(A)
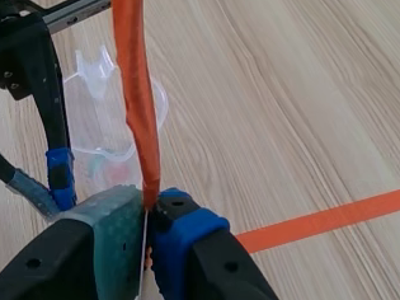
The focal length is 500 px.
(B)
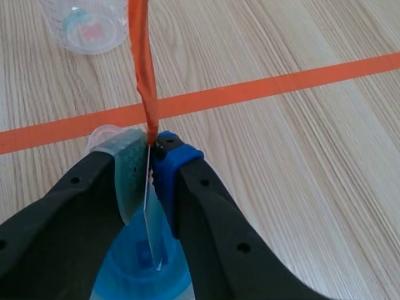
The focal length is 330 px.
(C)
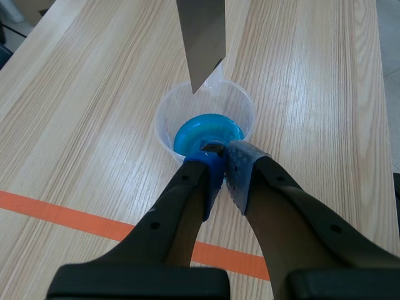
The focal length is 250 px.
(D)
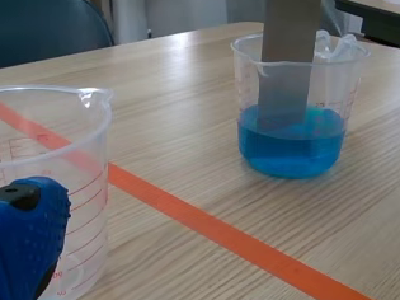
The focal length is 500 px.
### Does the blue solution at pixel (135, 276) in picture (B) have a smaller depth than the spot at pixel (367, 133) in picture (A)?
yes

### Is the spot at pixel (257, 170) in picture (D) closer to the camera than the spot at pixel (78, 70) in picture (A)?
yes

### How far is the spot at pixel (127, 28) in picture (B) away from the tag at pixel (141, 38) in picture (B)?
0.212m

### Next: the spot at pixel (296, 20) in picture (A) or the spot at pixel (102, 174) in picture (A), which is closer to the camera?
the spot at pixel (102, 174) in picture (A)

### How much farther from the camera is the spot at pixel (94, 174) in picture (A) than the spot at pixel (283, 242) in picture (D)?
0.141m

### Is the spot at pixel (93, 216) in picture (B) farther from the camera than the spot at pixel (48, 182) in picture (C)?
no

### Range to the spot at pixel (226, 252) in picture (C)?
0.248m

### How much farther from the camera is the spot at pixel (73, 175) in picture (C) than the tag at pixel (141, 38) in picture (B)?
0.204m

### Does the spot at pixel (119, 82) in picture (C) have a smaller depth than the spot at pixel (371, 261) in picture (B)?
no

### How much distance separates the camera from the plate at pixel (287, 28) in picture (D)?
0.343m

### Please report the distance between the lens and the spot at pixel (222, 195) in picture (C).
0.276m

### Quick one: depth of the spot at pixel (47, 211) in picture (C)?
0.287m

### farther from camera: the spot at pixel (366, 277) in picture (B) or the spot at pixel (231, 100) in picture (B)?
the spot at pixel (231, 100) in picture (B)

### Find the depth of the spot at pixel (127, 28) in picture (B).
0.295m

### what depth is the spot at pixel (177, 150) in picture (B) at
0.107m

